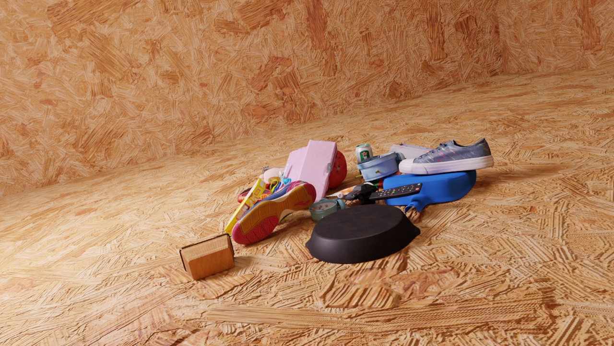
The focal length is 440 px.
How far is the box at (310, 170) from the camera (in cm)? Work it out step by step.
Opposite edges: (329, 141), (315, 201)
Physical span parallel to the image plane ≈ 17.8 cm
Apparent span = sqrt((329 - 315)^2 + (201 - 141)^2) = 62 px
Depth = focal length * physical span / apparent span = 440 * 17.8 / 62 = 126.3 cm
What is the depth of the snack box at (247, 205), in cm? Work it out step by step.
Opposite edges: (263, 181), (227, 233)
Physical span parallel to the image plane ≈ 16.7 cm
Apparent span = sqrt((263 - 227)^2 + (233 - 181)^2) = 63 px
Depth = focal length * physical span / apparent span = 440 * 16.7 / 63 = 116.6 cm
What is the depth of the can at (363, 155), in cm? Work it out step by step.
Opposite edges: (358, 144), (358, 169)
Physical span parallel to the image plane ≈ 7.8 cm
Apparent span = 169 - 144 = 25 px
Depth = focal length * physical span / apparent span = 440 * 7.8 / 25 = 137.3 cm
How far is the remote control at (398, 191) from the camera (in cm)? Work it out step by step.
Opposite edges: (369, 198), (421, 187)
Physical span parallel to the image plane ≈ 12.4 cm
Apparent span = sqrt((421 - 369)^2 + (198 - 187)^2) = 53 px
Depth = focal length * physical span / apparent span = 440 * 12.4 / 53 = 102.9 cm
